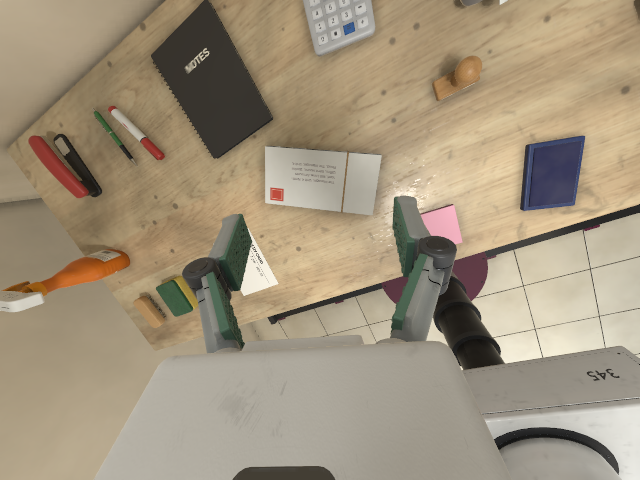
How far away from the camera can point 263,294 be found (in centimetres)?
58.5

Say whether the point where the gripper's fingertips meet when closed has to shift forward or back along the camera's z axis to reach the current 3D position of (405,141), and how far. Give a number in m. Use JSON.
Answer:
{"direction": "forward", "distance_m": 0.261}

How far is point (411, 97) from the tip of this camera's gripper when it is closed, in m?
0.365

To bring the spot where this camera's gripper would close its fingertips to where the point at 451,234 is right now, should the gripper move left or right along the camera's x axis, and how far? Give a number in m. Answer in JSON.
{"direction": "right", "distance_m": 0.250}

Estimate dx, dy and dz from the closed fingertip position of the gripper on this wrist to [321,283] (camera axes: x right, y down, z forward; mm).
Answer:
(5, 110, 386)

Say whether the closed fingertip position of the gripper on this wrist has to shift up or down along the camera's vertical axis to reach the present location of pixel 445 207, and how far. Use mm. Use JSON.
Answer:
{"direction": "up", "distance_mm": 50}

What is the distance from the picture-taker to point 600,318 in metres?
1.282

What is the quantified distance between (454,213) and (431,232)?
51mm

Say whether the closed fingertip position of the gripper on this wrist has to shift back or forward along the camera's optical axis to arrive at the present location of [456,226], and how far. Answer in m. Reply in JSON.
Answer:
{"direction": "forward", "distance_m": 0.282}

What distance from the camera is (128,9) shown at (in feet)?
1.336

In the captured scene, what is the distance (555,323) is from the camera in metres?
1.335

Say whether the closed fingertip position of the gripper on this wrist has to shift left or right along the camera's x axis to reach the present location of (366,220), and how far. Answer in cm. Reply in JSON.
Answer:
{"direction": "right", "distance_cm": 9.5}

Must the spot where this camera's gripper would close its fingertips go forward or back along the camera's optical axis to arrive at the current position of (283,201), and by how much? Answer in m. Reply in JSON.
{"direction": "forward", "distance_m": 0.325}

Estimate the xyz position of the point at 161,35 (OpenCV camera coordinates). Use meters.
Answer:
(-0.293, -0.378, 0.437)

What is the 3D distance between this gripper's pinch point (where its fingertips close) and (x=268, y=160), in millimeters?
351

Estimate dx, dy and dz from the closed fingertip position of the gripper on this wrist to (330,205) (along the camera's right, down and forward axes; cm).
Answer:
(2.2, -5.9, 31.0)

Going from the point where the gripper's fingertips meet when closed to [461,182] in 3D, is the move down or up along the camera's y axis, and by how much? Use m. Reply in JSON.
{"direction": "up", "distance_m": 0.093}

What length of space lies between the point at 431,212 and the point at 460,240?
0.078m

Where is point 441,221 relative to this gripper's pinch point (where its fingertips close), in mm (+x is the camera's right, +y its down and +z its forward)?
(229, -25, 284)
